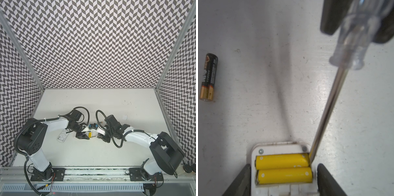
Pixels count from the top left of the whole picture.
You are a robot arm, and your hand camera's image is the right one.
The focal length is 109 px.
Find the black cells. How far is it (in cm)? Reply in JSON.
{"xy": [208, 76], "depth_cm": 10.2}
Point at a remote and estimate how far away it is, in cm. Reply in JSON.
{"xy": [281, 149], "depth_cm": 9.3}
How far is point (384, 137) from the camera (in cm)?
11.0
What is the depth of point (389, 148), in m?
0.108
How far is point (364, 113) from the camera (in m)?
0.113
